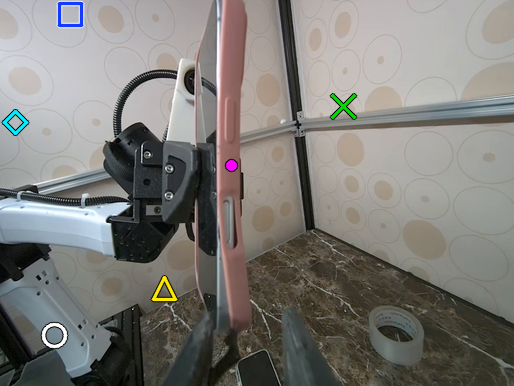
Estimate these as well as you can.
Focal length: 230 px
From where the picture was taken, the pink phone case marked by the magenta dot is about 10 cm away.
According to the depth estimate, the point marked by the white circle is 36 cm from the camera.
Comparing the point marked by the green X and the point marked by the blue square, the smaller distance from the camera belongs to the point marked by the blue square.
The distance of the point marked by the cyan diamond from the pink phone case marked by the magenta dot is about 72 cm.
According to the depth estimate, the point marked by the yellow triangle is 79 cm from the camera.
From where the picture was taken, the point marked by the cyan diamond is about 53 cm away.
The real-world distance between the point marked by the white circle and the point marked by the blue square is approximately 66 cm.
